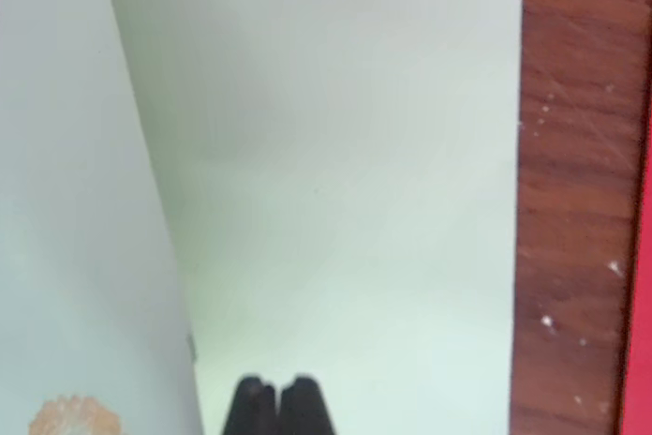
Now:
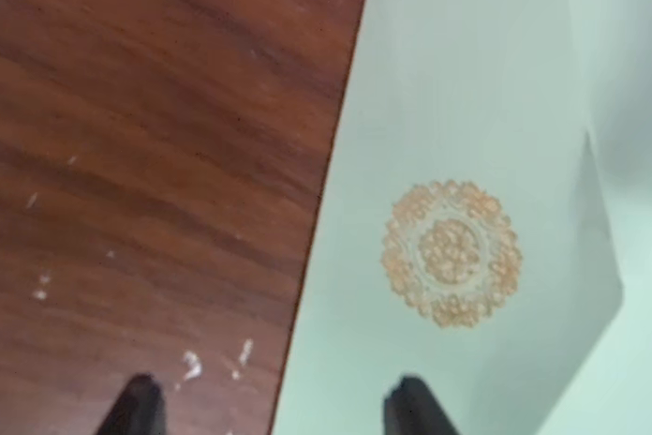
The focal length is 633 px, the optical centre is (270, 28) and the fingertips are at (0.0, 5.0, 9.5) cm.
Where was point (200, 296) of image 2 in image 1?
out of view
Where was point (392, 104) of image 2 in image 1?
[20, 309]
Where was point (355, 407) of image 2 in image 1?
out of view
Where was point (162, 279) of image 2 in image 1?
out of view
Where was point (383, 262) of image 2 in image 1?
out of view
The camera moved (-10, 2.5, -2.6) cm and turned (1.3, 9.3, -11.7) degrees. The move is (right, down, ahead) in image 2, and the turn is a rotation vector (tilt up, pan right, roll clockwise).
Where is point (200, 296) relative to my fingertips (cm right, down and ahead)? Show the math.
Match in image 1: out of view, so can't triangulate
Depth ~ 12.5 cm
Right of the camera ~ -1.4 cm
Down from the camera ~ 4.9 cm
From the fingertips = (right, down, depth) - fingertips = (-1.4, 4.9, 12.5) - (0.0, 5.0, 9.5) = (-1.4, -0.1, 3.0) cm
If I closed now, would that point be between the fingertips? no
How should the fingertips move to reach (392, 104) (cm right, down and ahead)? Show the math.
Match in image 1: (20, 309)
Lens distortion: small
With the camera's turn undone = (20, 309) rotated by (-1.3, -9.3, 11.7) degrees = (-172, 279)
Disparity in x = -172 - 392 = -564 px
Pixels from centre = -172 - 270 = -442 px
Depth = (focal length * move right - pixels from centre * move ahead) / disparity = (633 * (-10) - (-442) * (-2.6)) / (-564) = (-6330 - 1149.2) / (-564) = -7479.2 / (-564) = 13.3 cm
Right of the camera = (x - centre x) * depth / focal length = (392 - 270) * 13.3 / 633 = 2.6 cm
Down from the camera = (y - centre y) * depth / focal length = (104 - 28) * 13.3 / 633 = 1.6 cm
From the fingertips = (right, down, depth) - fingertips = (2.6, 1.6, 13.3) - (0.0, 5.0, 9.5) = (2.6, -3.4, 3.8) cm
If I closed now, would that point be between the fingertips? no
